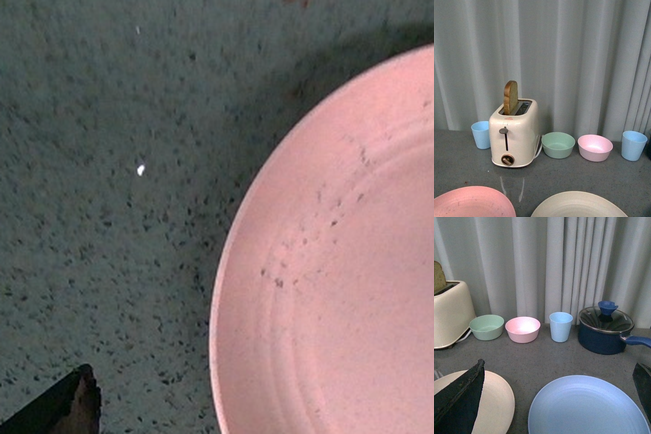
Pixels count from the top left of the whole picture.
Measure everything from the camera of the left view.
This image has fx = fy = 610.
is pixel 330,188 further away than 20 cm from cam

Yes

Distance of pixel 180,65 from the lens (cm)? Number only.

25.2

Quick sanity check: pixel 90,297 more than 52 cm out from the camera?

No

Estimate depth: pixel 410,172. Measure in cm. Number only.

23.9

